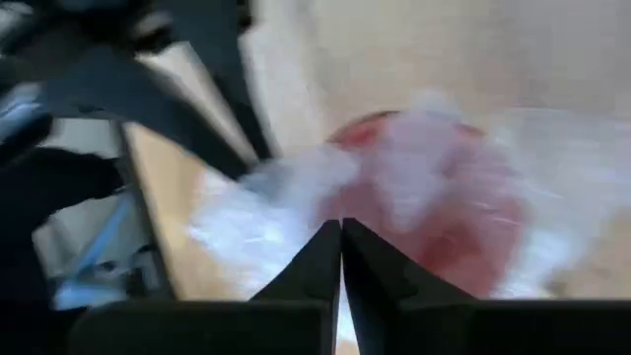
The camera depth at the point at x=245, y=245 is 10.9 cm.
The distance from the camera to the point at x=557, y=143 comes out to 20.0 cm.
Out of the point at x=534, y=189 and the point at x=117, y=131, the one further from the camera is the point at x=117, y=131.
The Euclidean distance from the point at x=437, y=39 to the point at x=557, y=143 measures 10.1 cm.
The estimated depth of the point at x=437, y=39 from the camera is 21.3 cm.
